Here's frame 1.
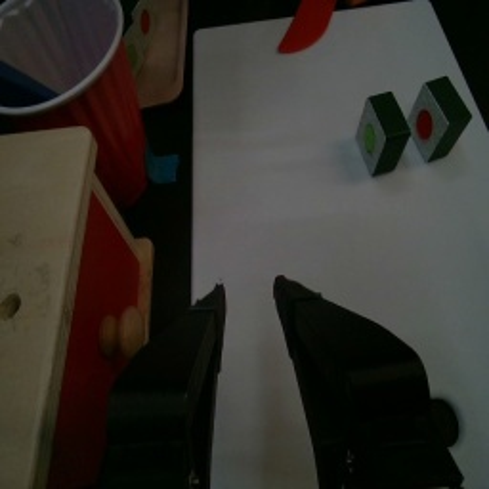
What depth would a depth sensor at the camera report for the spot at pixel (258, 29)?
roughly 33 centimeters

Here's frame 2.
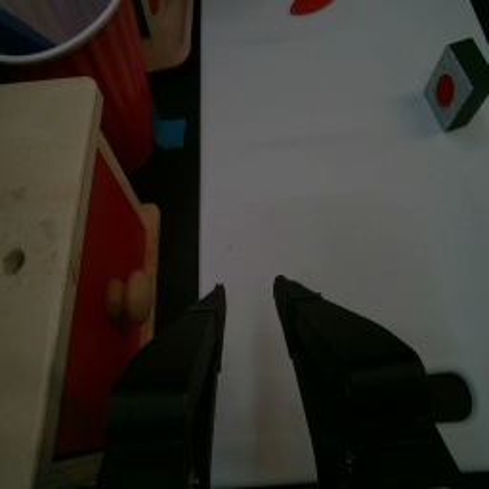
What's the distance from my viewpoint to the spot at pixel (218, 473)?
roughly 17 centimeters

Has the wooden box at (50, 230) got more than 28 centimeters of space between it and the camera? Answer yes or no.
no

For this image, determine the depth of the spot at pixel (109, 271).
roughly 16 centimeters

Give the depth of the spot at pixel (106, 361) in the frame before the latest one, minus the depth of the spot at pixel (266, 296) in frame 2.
-4 centimeters

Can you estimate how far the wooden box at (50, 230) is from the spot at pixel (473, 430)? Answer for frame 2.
roughly 23 centimeters

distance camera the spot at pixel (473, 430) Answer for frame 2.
roughly 17 centimeters

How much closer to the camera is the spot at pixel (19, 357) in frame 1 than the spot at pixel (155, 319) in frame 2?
9 centimeters

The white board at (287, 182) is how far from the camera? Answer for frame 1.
roughly 25 centimeters

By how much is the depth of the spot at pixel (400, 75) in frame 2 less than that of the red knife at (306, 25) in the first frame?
6 centimeters

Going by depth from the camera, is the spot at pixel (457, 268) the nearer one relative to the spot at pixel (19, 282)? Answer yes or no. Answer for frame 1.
no

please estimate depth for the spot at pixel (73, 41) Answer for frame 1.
roughly 22 centimeters

